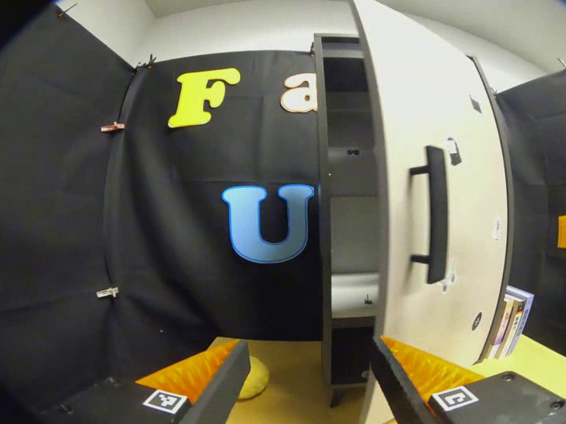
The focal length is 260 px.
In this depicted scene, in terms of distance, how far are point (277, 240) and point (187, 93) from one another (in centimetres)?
77.4

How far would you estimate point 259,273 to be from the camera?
0.855m

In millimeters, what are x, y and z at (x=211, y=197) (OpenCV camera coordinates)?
(-255, -62, 869)

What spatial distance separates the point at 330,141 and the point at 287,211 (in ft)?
1.007

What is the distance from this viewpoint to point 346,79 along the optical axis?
573 mm

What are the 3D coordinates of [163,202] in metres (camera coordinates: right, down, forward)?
(-0.447, -0.044, 0.864)

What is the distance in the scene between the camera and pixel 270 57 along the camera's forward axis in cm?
93.1

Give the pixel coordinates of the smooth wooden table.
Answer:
(285, 417)

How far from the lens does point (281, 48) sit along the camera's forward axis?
3.104ft

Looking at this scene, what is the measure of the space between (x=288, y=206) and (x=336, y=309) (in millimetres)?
500

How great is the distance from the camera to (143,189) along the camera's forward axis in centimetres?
85.6

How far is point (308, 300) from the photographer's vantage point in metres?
0.844

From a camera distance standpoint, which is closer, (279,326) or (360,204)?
(360,204)

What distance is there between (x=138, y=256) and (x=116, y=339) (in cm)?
41.1

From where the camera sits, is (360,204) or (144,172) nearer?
(360,204)

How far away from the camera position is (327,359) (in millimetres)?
401

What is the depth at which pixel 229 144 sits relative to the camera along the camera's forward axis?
87.9 centimetres
